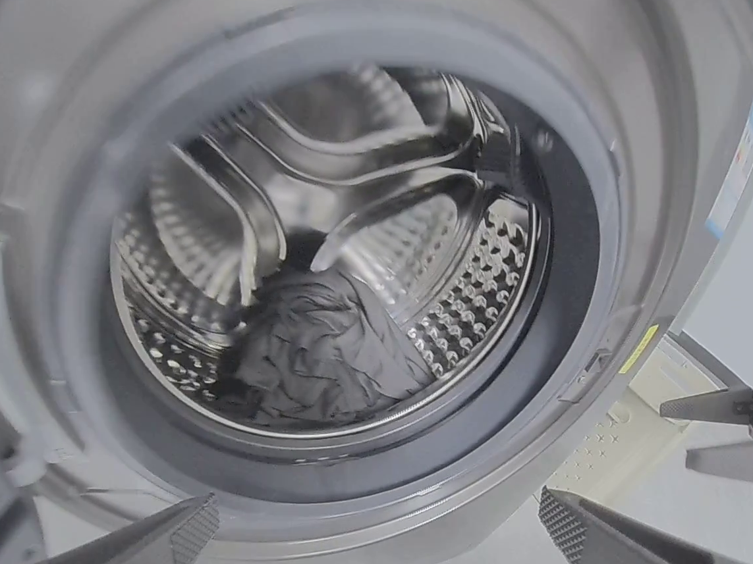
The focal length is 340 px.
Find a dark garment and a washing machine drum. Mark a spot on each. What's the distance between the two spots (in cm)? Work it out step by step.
Dark garment: at (326, 357), depth ≈ 35.7 cm
Washing machine drum: at (295, 167), depth ≈ 35.1 cm
Gap in the image plane ≈ 21.0 cm
Depth gap = 35.7 - 35.1 = 0.6 cm
Distance = sqrt(gap in the image plane^2 + depth gap^2) = sqrt(21.0^2 + 0.6^2) = 21.0 cm
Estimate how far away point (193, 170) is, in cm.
32.7
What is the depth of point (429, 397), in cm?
33.7
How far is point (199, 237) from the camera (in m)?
0.370
